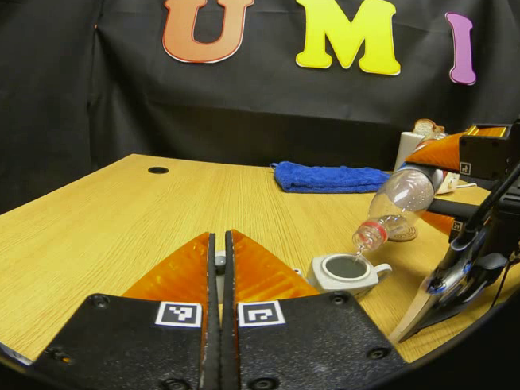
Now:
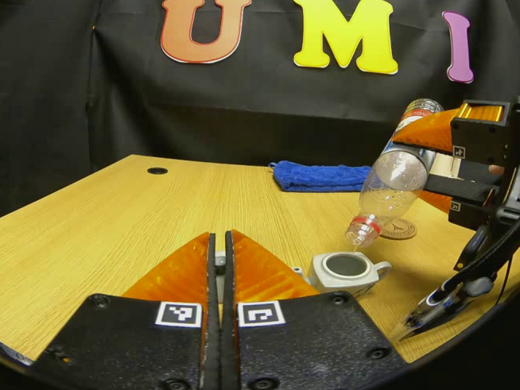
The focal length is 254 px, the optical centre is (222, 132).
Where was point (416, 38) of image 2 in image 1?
[418, 39]
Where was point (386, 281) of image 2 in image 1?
[387, 283]
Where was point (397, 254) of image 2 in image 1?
[397, 256]
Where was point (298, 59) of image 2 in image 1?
[300, 60]
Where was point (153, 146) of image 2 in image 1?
[154, 145]
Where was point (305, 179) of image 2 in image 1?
[306, 179]
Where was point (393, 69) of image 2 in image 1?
[396, 70]
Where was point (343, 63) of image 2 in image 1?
[345, 63]
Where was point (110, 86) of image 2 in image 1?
[111, 85]
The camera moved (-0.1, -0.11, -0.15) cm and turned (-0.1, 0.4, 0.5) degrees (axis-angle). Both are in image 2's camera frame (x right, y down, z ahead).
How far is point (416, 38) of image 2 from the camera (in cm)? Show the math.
Same point in image 1: (418, 39)
Lens distortion: too large to triangulate
Depth ≈ 58.4 cm
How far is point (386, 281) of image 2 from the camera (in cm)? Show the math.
Same point in image 1: (387, 283)
Lens distortion: too large to triangulate
Depth ≈ 19.0 cm
